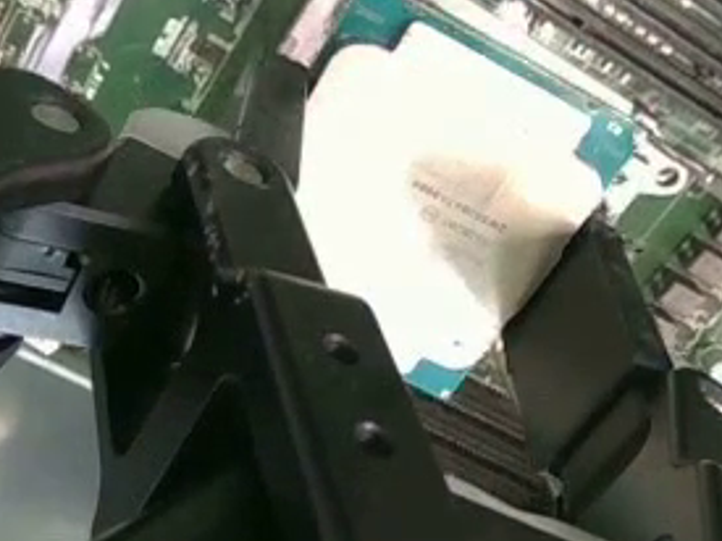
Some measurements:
The distance between the lens and the spot at pixel (442,187) is fourteen centimetres.
The camera is separated from the spot at pixel (3,263) by ten centimetres.
The actual distance between the spot at pixel (636,316) and the spot at pixel (594,116) is close to three centimetres.
Comparing how far the spot at pixel (665,48) and the spot at pixel (594,116) are from the camera, the farther is the spot at pixel (665,48).
The distance between the camera and the spot at pixel (689,392) comes out to twelve centimetres.
The spot at pixel (248,350) lies at roughly nine centimetres from the camera.
